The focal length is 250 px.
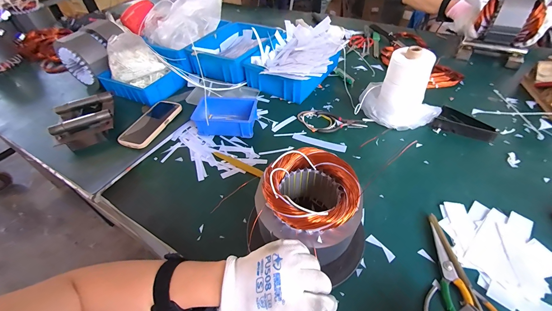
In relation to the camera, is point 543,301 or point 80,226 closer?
point 543,301

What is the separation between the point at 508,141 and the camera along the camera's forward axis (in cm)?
56.2

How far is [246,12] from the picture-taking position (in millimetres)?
1308

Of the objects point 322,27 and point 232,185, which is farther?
point 322,27

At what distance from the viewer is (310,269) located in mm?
276

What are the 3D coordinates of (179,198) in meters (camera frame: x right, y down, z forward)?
(-0.195, 0.086, 0.500)

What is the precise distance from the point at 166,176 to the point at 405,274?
1.594 feet

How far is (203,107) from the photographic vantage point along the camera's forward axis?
62.0 cm

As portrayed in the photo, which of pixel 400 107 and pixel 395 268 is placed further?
pixel 400 107

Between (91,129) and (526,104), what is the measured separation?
1.121m

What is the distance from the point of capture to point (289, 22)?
0.840m

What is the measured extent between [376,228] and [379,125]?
288 mm

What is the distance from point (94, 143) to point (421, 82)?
0.777m

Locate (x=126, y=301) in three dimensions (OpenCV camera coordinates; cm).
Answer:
(-19.1, 18.6, 31.7)

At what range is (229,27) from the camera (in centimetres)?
89.8

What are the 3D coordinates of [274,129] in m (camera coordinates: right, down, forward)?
(-0.005, -0.066, 0.628)

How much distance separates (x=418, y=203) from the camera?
0.466m

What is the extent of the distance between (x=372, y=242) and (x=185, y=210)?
1.128 ft

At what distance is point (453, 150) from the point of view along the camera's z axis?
55.7 cm

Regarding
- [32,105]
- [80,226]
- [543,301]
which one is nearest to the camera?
[543,301]

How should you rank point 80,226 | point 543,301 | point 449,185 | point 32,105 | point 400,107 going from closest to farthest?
point 543,301 → point 449,185 → point 400,107 → point 32,105 → point 80,226

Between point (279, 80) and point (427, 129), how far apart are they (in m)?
0.391

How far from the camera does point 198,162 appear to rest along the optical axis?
1.834 feet
